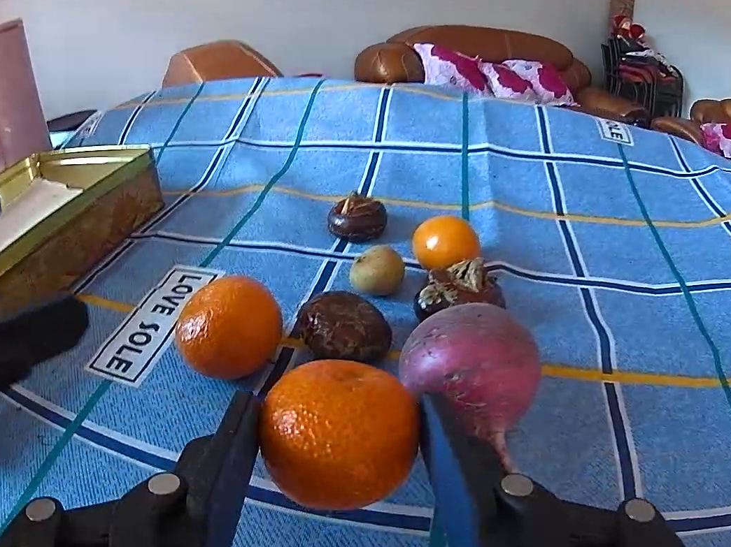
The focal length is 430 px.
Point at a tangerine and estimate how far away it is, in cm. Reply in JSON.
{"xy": [337, 429], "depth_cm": 10.1}
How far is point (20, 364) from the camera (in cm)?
8.6
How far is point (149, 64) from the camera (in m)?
2.07
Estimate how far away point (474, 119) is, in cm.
36.2
